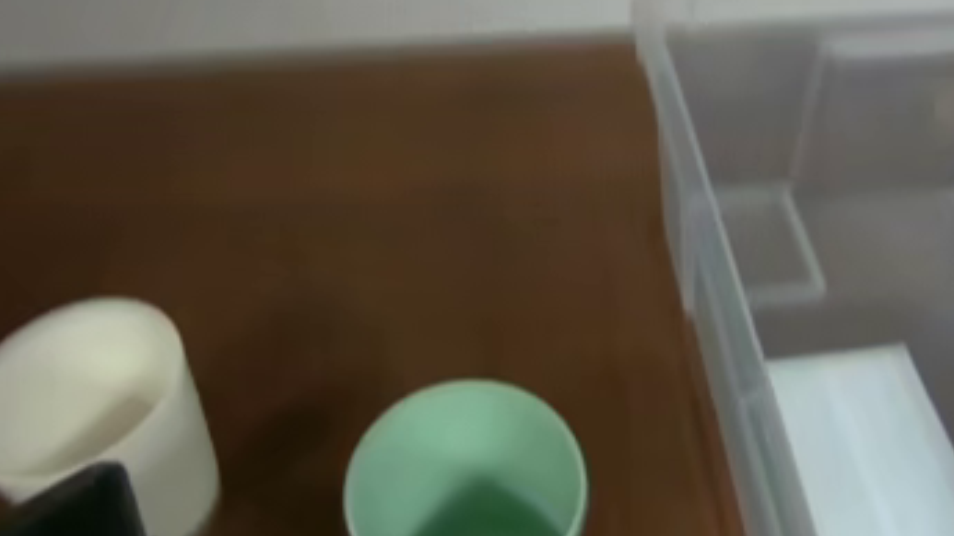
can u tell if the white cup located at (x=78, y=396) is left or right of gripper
The answer is left.

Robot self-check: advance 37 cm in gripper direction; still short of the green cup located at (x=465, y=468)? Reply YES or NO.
NO

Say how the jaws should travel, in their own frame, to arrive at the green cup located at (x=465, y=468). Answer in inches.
The gripper should go 1.7 in to the left, 6.7 in down and 7.3 in forward.

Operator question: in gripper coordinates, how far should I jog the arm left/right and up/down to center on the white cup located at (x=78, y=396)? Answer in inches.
The in-plane displacement from the gripper axis to the white cup located at (x=78, y=396) amounts to 8.0 in to the left and 6.3 in down.

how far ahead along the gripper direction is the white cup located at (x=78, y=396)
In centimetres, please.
21.4 cm or so.

